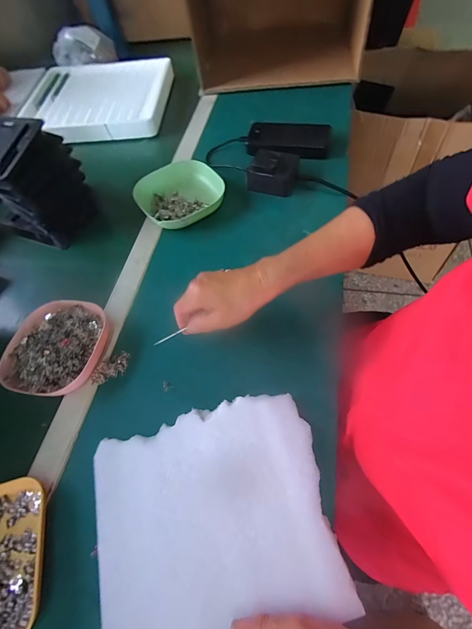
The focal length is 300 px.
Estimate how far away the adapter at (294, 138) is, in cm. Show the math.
Edge pixels: (246, 139), (331, 142)
Physical span ~ 16.2 cm
Span in pixels = sqrt((331 - 246)**2 + (142 - 139)**2) = 85 px
Depth = focal length * physical span / span in pixels = 300 * 16.2 / 85 = 57.2 cm
